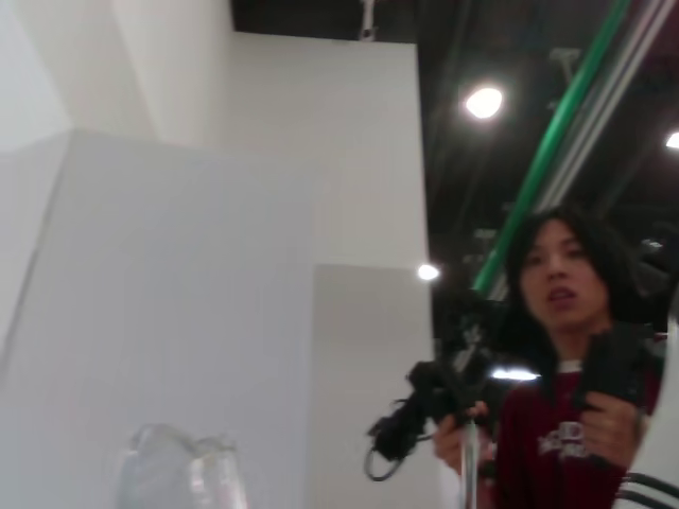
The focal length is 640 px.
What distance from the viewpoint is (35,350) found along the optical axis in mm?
856

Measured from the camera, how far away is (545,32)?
380.1 cm

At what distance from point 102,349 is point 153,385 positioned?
0.086 metres

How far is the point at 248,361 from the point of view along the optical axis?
88.5 centimetres

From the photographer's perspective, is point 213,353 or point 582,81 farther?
point 582,81

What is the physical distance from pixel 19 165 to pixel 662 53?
3892 millimetres

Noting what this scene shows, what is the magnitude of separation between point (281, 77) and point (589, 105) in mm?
1767

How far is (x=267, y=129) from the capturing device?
249.3 cm

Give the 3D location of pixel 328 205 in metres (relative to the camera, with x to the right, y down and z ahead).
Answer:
(-0.015, -0.190, 2.299)

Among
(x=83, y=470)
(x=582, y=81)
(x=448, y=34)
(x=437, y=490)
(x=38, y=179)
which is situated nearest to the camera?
(x=83, y=470)

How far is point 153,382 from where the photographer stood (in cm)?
85.5

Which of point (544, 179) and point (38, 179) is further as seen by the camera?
point (544, 179)

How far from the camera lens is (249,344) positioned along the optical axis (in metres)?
0.898

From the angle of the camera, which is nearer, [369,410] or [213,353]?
[213,353]

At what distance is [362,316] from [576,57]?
2.678 meters

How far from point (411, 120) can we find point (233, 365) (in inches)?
71.38

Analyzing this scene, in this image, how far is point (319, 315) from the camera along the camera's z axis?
81.53 inches

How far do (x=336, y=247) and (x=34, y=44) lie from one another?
4.536 ft

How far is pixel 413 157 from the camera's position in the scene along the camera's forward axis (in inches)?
94.54

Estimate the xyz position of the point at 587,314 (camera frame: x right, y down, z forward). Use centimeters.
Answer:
(45.6, 10.1, 116.7)

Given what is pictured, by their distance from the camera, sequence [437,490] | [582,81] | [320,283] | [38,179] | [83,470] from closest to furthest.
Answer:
[83,470] → [38,179] → [437,490] → [320,283] → [582,81]

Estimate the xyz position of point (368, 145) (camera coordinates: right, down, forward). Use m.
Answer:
(0.136, -0.426, 2.439)

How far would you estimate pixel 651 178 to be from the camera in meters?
4.663
